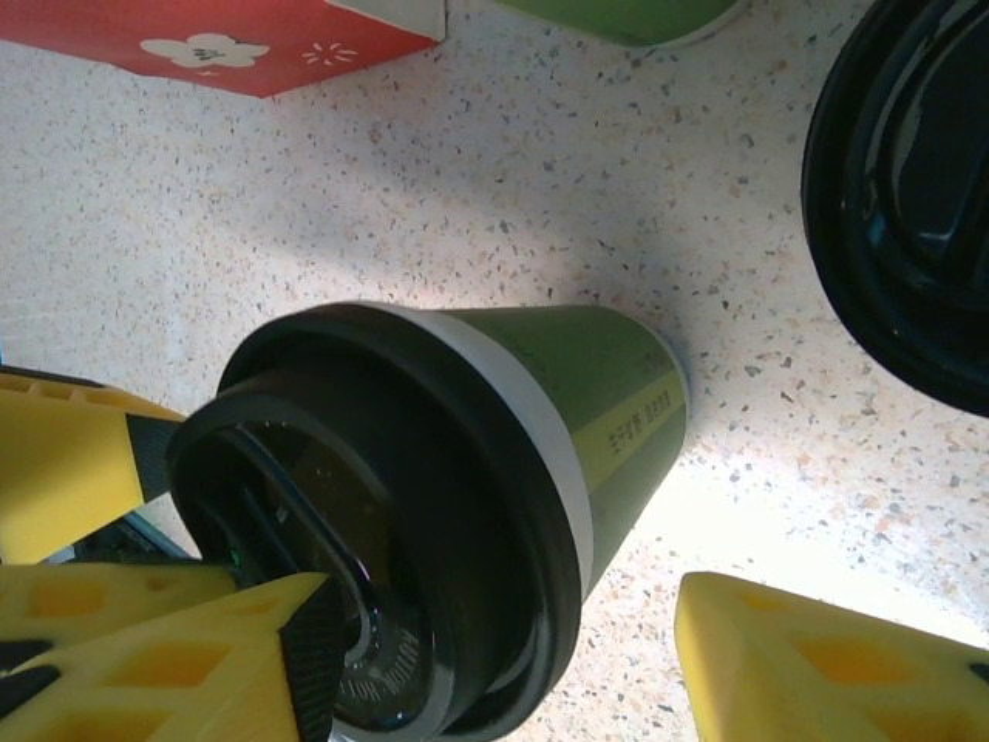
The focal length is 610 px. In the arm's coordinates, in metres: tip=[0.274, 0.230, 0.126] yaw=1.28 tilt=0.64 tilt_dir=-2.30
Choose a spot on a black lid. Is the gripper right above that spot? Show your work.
Black lid: at (898, 142)
Where the gripper would land: (520, 589)
Error right in the picture ≈ 0.042 m
Error up in the picture ≈ 0.071 m
Picture right, in the arm's axes = (cos(yaw), sin(yaw)) = (cos(1.28), sin(1.28)) = (0.287, 0.958)
Picture up, in the arm's axes = (-sin(yaw), cos(yaw)) = (-0.958, 0.287)
Move = error right × picture right + error up × picture up = 0.042 × (0.287, 0.958) + 0.071 × (-0.958, 0.287) = (-0.056, 0.061) m
Target = tip + move = (0.274, 0.230) + (-0.056, 0.061) = (0.218, 0.291) m
Length of the move = √((-0.056)² + 0.061²) = 0.083 m
Lined up (within 0.02 m)? 0.083 ≥ 0.02, so no
